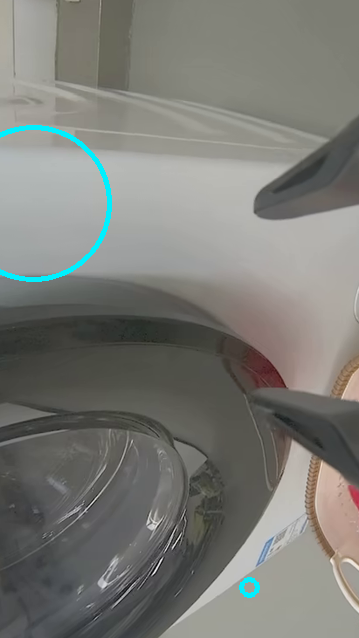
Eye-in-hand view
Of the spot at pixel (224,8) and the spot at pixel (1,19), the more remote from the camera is the spot at pixel (1,19).
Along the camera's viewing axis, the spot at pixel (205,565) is 41.9 cm out.
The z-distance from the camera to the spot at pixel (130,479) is 36.8 cm.
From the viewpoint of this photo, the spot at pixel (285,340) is 35.7 cm away.
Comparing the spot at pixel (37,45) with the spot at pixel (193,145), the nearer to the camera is the spot at pixel (193,145).
